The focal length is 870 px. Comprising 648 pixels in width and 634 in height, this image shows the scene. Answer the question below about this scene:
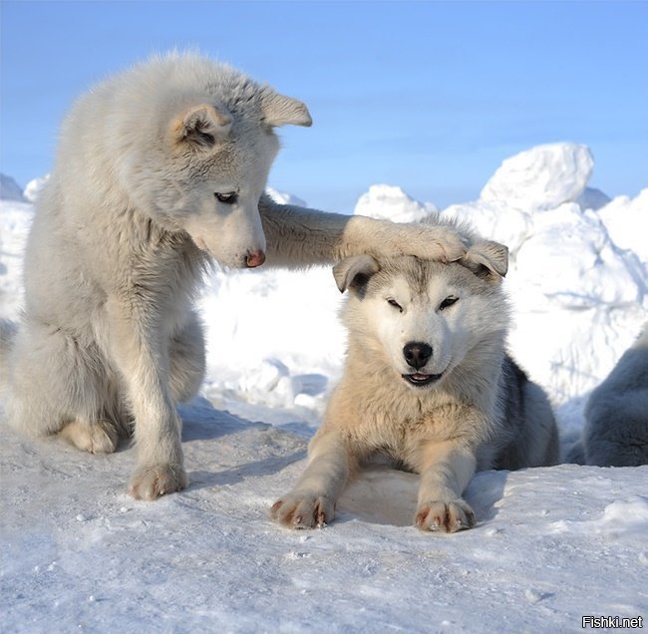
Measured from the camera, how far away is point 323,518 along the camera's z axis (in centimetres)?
327

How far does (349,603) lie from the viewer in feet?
7.93

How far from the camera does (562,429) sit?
26.3ft

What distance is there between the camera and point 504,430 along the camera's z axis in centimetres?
446

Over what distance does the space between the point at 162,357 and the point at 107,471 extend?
0.67 m

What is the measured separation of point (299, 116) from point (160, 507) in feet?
6.15

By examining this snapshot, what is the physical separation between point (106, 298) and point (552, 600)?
2613 millimetres

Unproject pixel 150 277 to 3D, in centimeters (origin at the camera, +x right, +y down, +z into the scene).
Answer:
(-82, -18, 410)

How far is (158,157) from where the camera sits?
3.85 metres

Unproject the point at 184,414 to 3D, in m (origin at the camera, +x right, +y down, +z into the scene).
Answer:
(-0.90, 0.63, 5.67)

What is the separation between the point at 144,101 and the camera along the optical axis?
397 cm

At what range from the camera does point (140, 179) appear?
3.86 m

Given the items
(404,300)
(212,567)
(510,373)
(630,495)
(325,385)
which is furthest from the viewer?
(325,385)

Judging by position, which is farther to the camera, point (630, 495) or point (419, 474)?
point (419, 474)

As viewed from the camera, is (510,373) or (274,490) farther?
(510,373)

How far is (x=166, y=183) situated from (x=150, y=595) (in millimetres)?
1920

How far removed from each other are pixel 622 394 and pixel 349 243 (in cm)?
238

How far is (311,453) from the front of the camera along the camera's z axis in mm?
4020

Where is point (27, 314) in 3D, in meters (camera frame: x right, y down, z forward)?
(-1.62, -0.01, 4.76)

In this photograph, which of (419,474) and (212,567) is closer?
(212,567)

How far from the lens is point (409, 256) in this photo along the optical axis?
162 inches

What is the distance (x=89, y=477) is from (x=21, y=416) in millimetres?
801

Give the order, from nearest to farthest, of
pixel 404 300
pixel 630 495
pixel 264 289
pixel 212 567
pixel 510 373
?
1. pixel 212 567
2. pixel 630 495
3. pixel 404 300
4. pixel 510 373
5. pixel 264 289
